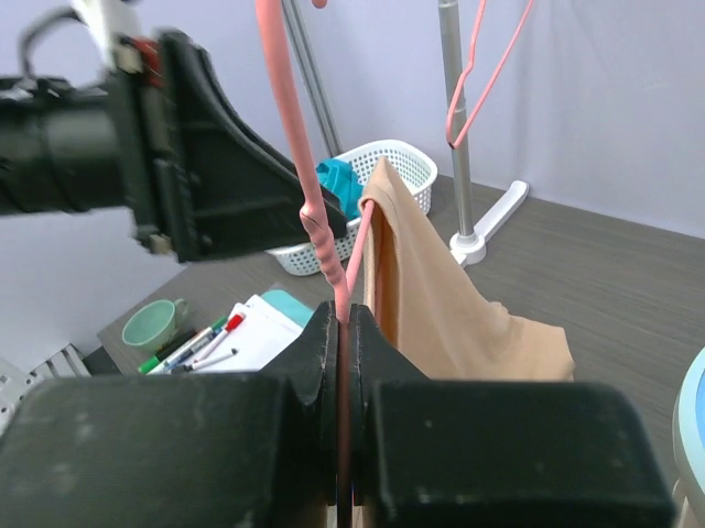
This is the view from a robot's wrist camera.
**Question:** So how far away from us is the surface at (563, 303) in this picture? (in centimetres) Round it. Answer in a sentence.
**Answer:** In this image, the depth of the surface at (563, 303) is roughly 60 cm.

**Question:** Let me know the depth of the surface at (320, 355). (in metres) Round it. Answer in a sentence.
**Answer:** In camera coordinates, the surface at (320, 355) has a depth of 0.10 m.

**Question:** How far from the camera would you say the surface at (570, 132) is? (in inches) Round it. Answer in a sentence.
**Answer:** From where the picture was taken, the surface at (570, 132) is about 26 in away.

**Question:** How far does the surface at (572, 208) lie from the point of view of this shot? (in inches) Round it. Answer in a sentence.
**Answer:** The estimated depth of the surface at (572, 208) from the camera is 29 in.

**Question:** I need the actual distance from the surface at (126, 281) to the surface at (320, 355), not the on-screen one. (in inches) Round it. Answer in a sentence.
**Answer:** The direct distance between the surface at (126, 281) and the surface at (320, 355) works out to 34 in.

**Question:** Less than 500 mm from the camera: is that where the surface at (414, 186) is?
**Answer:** no

